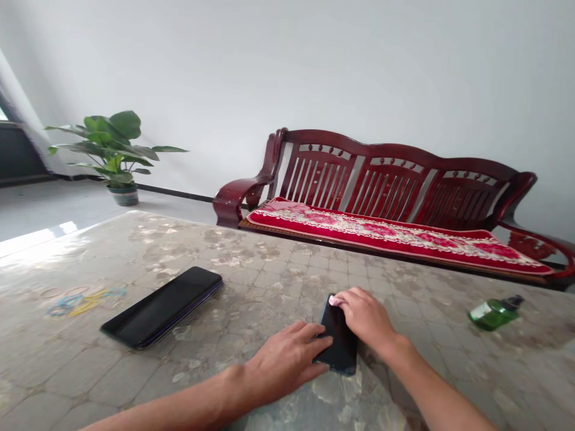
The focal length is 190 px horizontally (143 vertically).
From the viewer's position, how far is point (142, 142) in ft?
5.42

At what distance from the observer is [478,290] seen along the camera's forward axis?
493 mm

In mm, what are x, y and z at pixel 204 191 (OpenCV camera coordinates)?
(-734, -295, 1829)

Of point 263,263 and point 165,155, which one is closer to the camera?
point 263,263

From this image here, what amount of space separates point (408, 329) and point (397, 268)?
22.0 cm

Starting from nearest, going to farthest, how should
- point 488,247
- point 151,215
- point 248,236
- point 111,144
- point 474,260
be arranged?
point 248,236, point 151,215, point 474,260, point 488,247, point 111,144

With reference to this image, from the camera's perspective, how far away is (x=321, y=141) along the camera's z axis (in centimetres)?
120.4

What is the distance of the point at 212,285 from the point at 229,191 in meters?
0.62

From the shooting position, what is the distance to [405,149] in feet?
3.65

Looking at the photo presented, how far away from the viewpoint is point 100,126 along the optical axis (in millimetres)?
1355

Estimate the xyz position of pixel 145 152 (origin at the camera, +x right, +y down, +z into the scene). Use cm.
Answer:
(-89.9, -54.4, 133.9)

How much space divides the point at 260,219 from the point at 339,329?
703mm

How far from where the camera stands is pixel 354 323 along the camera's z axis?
0.32 meters

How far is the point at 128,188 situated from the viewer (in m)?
1.68

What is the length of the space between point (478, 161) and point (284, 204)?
4.441 feet

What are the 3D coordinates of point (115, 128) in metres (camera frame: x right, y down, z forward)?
(-1.111, -0.760, 1.386)

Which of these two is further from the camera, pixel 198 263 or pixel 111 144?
pixel 111 144

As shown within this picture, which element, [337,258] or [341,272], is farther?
[337,258]

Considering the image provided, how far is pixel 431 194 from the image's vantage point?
120.1 centimetres

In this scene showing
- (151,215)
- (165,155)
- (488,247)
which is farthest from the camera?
(165,155)

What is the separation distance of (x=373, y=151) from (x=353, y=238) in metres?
0.79

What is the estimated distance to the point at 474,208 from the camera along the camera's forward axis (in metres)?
1.17

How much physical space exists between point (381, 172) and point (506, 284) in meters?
0.97
